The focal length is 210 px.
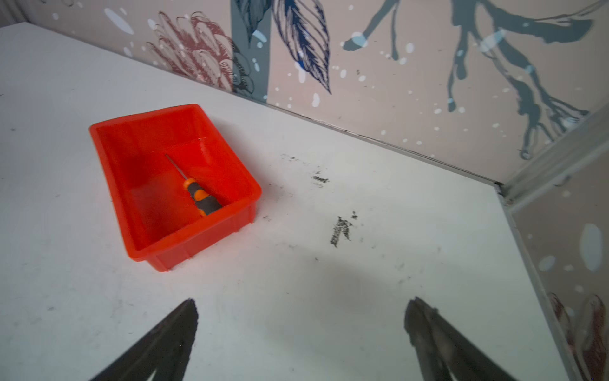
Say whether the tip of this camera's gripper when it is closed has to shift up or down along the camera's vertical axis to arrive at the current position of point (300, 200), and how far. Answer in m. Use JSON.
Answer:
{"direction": "up", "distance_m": 0.031}

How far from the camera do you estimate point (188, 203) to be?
0.28 meters

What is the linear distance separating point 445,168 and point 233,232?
44.2cm

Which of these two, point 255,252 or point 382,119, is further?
point 382,119

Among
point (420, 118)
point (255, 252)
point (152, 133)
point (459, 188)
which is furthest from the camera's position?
point (420, 118)

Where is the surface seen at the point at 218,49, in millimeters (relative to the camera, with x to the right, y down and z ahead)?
(-185, -281, 463)

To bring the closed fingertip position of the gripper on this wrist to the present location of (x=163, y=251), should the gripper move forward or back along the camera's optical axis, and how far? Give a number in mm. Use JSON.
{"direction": "forward", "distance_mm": 98}

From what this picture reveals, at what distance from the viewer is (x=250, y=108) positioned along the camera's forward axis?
0.45 m

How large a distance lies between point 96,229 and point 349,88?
452 mm

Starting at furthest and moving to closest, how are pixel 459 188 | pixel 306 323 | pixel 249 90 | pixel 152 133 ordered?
pixel 249 90 → pixel 459 188 → pixel 152 133 → pixel 306 323

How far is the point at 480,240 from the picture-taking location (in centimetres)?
33.8

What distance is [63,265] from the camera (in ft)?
0.72

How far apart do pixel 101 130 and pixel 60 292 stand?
6.67 inches

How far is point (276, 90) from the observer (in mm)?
482

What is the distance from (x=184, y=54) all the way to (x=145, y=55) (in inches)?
4.42

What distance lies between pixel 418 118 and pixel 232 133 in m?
0.37

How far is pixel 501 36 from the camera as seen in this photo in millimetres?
324

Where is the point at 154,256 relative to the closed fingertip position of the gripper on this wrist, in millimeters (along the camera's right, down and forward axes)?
(-130, 7, 95)

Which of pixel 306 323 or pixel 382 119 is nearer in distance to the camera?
pixel 306 323

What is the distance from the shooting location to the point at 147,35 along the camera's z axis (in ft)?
1.59

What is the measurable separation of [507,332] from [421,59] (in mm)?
392

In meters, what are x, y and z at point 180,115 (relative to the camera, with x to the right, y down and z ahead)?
(-0.182, -0.099, 0.315)

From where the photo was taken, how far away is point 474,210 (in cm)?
37.6

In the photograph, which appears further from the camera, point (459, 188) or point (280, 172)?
point (459, 188)

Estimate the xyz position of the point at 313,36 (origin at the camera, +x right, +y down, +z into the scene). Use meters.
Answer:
(0.020, -0.264, 0.399)

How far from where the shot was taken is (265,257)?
0.858ft

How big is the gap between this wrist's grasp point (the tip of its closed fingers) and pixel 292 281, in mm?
165
